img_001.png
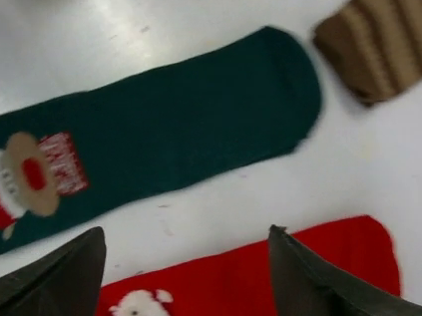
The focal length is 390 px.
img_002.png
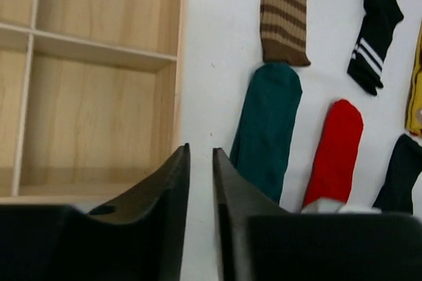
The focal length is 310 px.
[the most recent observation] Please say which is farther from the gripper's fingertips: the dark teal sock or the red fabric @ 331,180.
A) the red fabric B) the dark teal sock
A
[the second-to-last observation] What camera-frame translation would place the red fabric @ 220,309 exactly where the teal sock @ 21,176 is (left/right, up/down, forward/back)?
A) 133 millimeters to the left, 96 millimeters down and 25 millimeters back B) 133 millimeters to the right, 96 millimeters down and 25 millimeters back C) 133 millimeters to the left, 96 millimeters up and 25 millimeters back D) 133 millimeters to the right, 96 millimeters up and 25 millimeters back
C
